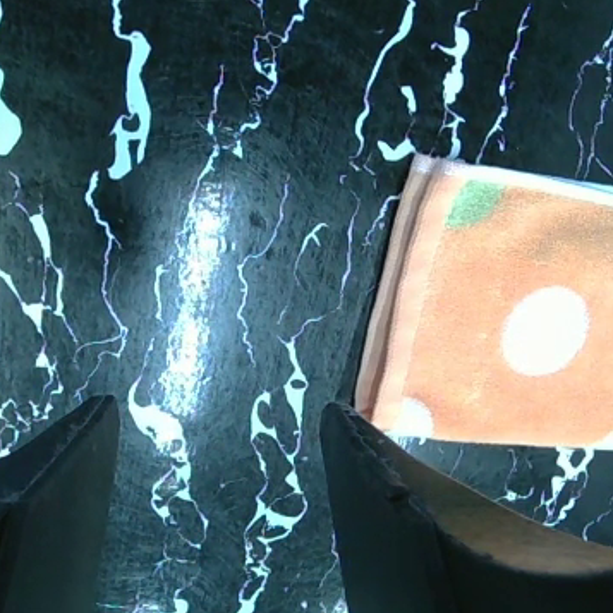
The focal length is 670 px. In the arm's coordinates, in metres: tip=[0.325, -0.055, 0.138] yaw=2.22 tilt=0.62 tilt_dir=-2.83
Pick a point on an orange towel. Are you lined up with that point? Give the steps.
Orange towel: at (555, 313)
Spot straight below the gripper: (147, 292)
Gap right in the image ≈ 0.185 m
Gap up in the image ≈ -0.015 m
Image right, in the arm's axes = (cos(yaw), sin(yaw)) = (cos(2.22), sin(2.22)) = (-0.605, 0.797)
Image up, in the arm's axes = (-sin(yaw), cos(yaw)) = (-0.797, -0.605)
Move = gap right × image right + gap up × image up = 0.185 × (-0.605, 0.797) + (-0.015) × (-0.797, -0.605) = (-0.100, 0.157) m
Target = tip + move = (0.325, -0.055) + (-0.100, 0.157) = (0.225, 0.102) m
Distance to move = √((-0.100)² + 0.157²) = 0.186 m
Lined up (within 0.02 m)? 0.186 ≥ 0.02, so no
